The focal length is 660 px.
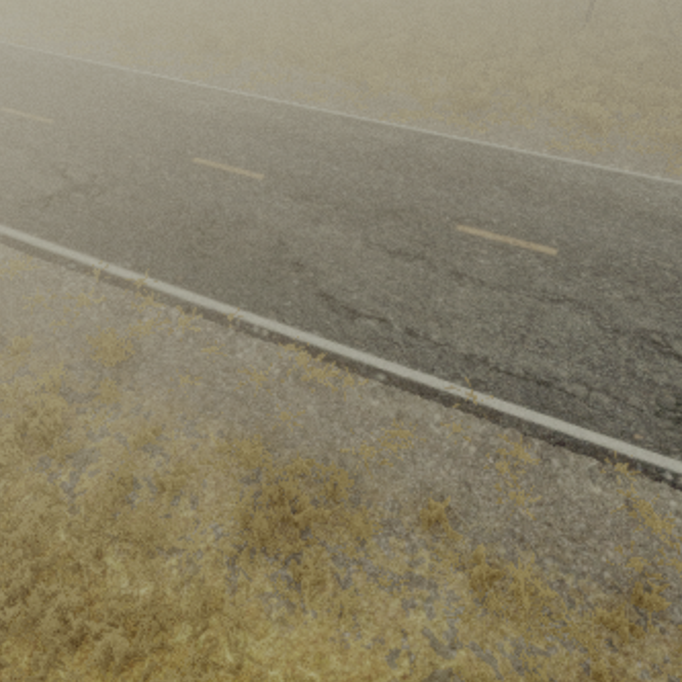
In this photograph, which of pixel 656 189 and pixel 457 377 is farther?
pixel 656 189

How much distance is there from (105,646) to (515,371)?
6.29m

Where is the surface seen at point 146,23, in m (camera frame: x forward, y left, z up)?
(19.24, 6.29, 10.24)

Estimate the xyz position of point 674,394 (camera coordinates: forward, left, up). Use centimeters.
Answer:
(991, -458, -62)

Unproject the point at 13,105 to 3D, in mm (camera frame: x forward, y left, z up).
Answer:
(15224, 8373, 5967)

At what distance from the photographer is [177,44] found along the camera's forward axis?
18.4 metres

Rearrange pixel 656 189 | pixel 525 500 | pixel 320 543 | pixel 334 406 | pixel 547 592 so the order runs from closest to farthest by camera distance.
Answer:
pixel 547 592
pixel 320 543
pixel 525 500
pixel 334 406
pixel 656 189

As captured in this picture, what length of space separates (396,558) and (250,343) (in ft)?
12.5

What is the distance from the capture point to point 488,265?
38.0ft

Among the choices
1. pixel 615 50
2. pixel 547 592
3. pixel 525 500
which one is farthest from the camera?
pixel 615 50

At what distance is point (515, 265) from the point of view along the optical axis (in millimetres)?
11613

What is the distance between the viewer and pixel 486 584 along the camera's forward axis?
8.00m

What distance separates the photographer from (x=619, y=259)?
11.8m

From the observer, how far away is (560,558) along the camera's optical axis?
333 inches

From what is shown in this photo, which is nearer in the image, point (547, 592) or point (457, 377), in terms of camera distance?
point (547, 592)

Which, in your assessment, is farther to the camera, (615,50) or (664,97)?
(615,50)

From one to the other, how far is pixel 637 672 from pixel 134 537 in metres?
5.40

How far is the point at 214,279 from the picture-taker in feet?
36.6

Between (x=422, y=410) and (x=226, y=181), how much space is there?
646 cm

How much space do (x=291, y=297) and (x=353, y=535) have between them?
406 cm

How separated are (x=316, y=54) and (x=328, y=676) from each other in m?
16.4

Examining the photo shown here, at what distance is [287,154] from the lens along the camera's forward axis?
1396cm

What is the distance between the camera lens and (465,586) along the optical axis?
26.8 feet
